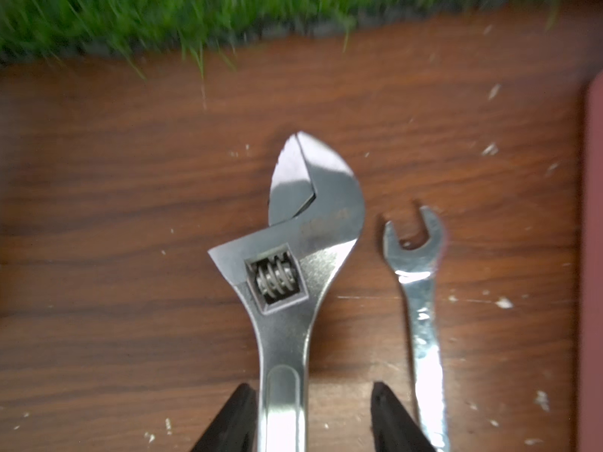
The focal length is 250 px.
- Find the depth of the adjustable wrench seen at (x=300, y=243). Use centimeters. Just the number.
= 10.6
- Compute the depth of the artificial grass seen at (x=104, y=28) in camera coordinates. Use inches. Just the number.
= 4.4
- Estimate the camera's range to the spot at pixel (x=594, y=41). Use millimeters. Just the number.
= 112
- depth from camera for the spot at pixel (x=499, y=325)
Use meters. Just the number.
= 0.114
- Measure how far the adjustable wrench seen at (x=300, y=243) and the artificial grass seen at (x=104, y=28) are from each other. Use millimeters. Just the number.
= 116
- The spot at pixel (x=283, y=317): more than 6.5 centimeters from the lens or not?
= yes
